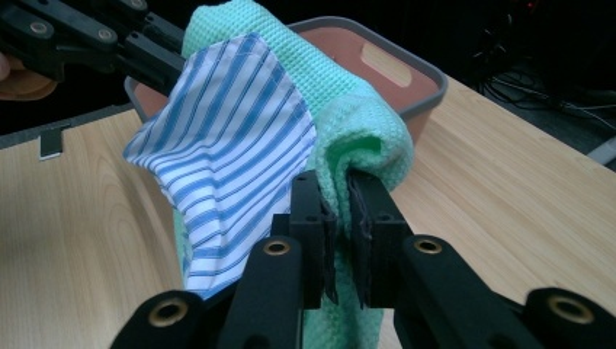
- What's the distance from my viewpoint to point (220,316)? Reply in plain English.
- Point (220,316) sits 6.2 centimeters from the camera.
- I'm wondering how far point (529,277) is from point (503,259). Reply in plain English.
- Measured point to point, point (503,259) and point (529,277) are 2.3 centimeters apart.
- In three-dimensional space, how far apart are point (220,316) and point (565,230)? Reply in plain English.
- As the crow flies, point (220,316) to point (565,230) is 35.4 centimeters.
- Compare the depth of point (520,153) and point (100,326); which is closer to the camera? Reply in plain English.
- When point (520,153) and point (100,326) are compared by distance to the camera, the closer is point (100,326).
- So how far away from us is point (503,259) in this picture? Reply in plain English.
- The photo places point (503,259) at a depth of 27.6 centimeters.
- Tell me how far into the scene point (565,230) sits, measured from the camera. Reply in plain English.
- From the look of it, point (565,230) is 29.7 centimeters from the camera.
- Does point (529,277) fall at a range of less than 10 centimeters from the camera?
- No.
